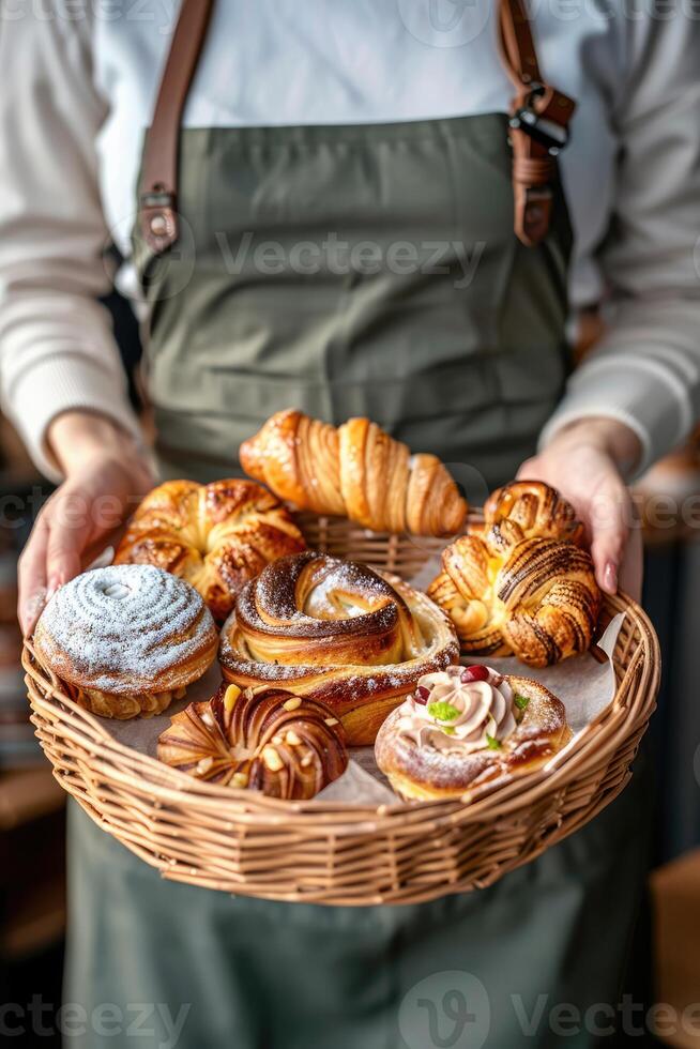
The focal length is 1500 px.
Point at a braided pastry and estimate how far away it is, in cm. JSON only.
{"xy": [335, 637], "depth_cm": 94.0}
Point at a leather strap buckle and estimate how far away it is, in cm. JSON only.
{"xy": [539, 123], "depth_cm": 115.1}
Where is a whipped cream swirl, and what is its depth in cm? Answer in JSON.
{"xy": [459, 712], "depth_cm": 88.4}
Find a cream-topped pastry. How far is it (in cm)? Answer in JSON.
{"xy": [469, 732], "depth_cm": 88.0}
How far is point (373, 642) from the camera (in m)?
0.944
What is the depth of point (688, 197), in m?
1.210
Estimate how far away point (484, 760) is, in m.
0.864
